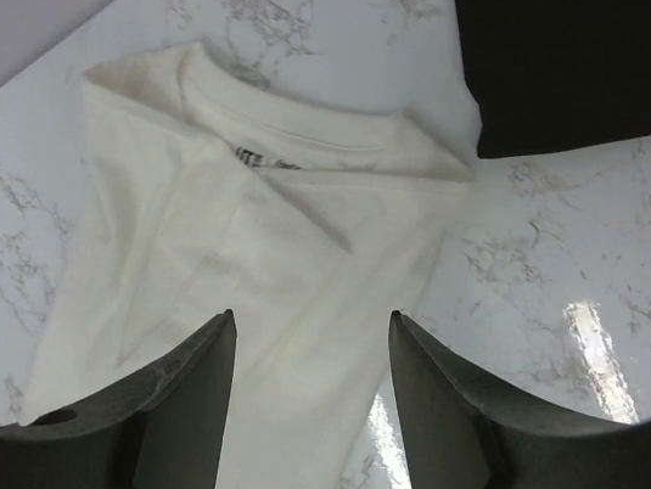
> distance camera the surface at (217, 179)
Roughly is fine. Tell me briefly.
The surface at (217, 179) sits about 31 centimeters away.
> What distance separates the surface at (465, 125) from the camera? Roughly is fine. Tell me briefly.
It's about 26 centimeters away.
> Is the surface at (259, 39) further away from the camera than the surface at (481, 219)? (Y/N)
Y
